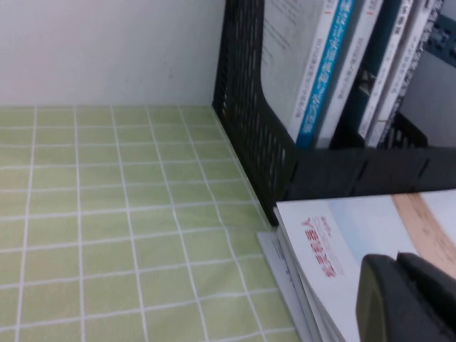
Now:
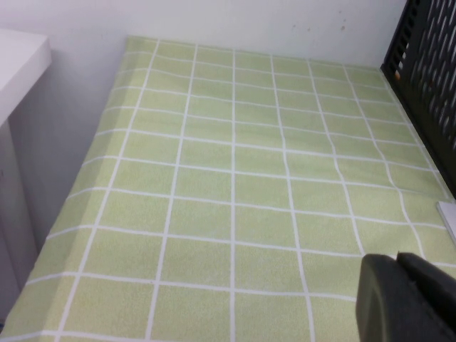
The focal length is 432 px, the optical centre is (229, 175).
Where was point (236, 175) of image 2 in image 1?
[83, 246]
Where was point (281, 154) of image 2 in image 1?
[125, 215]
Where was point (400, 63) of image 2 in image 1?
[224, 102]
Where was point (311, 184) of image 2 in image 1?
[153, 239]
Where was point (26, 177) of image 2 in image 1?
out of view
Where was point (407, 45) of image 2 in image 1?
[226, 88]
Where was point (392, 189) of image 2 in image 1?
[220, 228]
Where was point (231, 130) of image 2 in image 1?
[76, 198]
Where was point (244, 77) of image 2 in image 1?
[86, 136]
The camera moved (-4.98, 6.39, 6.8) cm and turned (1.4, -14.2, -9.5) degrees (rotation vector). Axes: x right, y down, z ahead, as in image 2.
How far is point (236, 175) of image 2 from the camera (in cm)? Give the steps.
Same point in image 1: (83, 246)
Lens distortion: small
With the camera's turn undone = (83, 246) rotated by (-1.4, 14.2, 9.5) degrees = (185, 238)
Shift in y = 238 - 175 = 63 px
Pixels from centre = 238 - 175 = 63 px
Depth = (focal length × move down - pixels from centre × move ahead) / shift = (432 × 6.39 - 63 × 6.8) / 63 = (2760.48 - 428.4) / 63 = 2332.08 / 63 = 37.0 cm
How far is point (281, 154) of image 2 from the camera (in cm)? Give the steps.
Same point in image 1: (125, 215)
Lens distortion: small
With the camera's turn undone = (125, 215) rotated by (-1.4, 14.2, 9.5) degrees = (228, 216)
Shift in y = 216 - 154 = 62 px
Pixels from centre = 216 - 175 = 41 px
Depth = (focal length × move down - pixels from centre × move ahead) / shift = (432 × 6.39 - 41 × 6.8) / 62 = (2760.48 - 278.8) / 62 = 2481.68 / 62 = 40.0 cm
